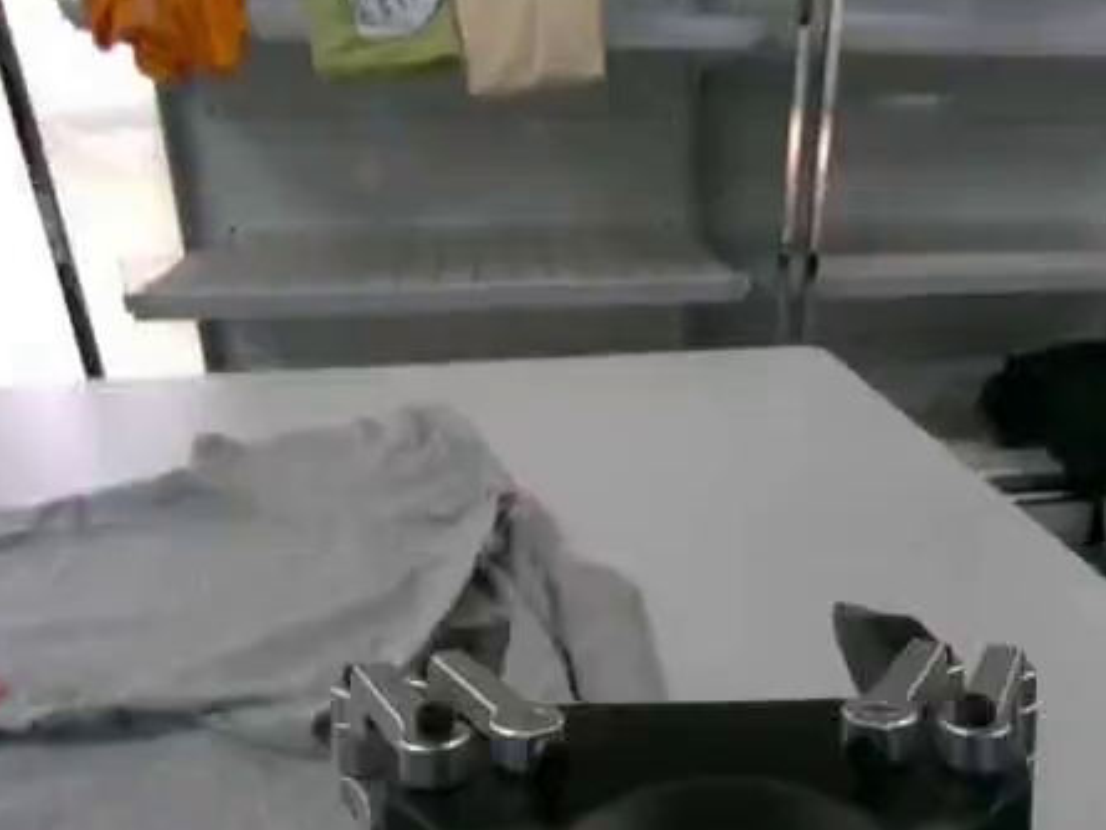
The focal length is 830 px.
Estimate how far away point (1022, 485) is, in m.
1.460
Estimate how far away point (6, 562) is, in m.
0.428
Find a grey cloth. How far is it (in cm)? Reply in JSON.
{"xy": [127, 627], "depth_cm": 38.1}
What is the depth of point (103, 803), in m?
0.287
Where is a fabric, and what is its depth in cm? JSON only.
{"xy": [530, 23], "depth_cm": 109.2}
